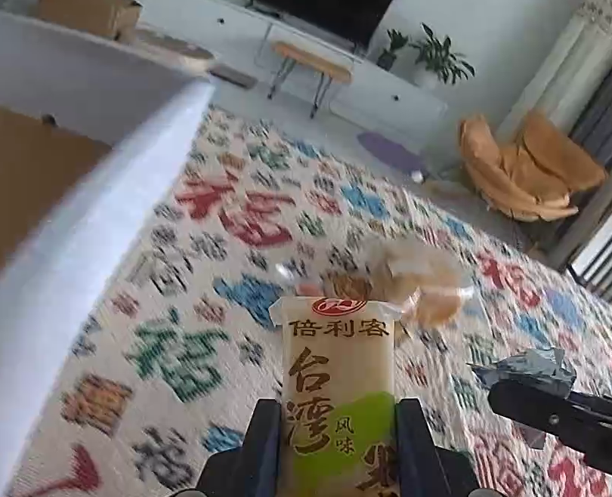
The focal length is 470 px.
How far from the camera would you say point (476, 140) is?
2.081 meters

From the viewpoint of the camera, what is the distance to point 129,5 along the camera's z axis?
235.4 centimetres

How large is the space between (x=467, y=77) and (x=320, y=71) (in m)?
0.968

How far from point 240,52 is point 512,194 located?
179.1 cm

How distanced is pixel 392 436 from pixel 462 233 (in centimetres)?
62.1

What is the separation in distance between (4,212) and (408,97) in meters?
2.768

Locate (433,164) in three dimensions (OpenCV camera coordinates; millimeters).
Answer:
(794, -542, 2835)

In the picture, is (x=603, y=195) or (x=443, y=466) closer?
(x=443, y=466)

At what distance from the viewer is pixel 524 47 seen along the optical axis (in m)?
2.639

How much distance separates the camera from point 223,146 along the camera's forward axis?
554 millimetres

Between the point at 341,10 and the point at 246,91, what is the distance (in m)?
0.820

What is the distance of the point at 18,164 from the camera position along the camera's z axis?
0.353 meters

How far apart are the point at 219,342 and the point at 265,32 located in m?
2.694

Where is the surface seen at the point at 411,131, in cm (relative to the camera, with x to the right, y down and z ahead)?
(65.9, -75.6, 285.0)

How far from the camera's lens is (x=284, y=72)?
2.651m

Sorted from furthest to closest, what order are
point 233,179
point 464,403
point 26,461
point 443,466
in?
point 233,179
point 464,403
point 26,461
point 443,466

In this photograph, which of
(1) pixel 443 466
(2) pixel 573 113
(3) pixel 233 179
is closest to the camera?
(1) pixel 443 466

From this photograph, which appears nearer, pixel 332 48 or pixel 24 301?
pixel 24 301

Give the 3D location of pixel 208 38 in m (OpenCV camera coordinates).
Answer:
(-0.612, -1.305, 2.630)

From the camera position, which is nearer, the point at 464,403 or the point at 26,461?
the point at 26,461

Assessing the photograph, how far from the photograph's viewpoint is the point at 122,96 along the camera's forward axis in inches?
16.12

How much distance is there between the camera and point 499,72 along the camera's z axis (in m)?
2.743

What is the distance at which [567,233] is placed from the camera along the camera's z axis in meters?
2.462
